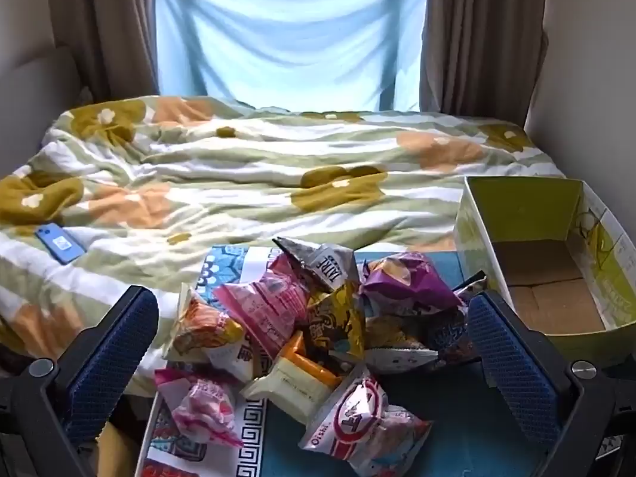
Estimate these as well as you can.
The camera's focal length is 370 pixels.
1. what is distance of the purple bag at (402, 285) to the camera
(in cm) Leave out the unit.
39.0
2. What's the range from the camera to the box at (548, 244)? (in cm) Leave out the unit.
55.7
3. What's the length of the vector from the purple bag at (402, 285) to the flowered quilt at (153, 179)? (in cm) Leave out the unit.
95.9
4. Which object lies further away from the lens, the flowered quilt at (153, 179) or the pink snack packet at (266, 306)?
flowered quilt
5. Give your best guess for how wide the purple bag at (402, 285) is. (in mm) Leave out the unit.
93
